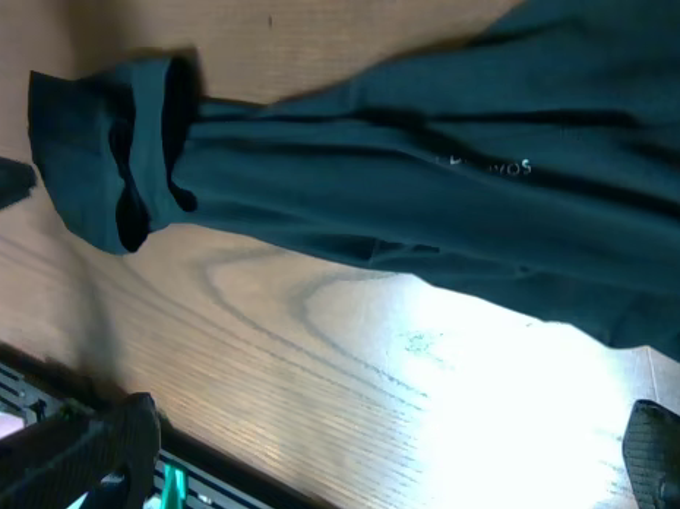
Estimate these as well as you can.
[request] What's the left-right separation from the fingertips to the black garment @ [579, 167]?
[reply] right 8.7 centimeters
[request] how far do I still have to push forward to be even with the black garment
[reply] ~14.9 centimeters
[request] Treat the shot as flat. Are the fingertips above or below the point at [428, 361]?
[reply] below
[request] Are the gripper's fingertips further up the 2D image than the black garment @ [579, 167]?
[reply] no
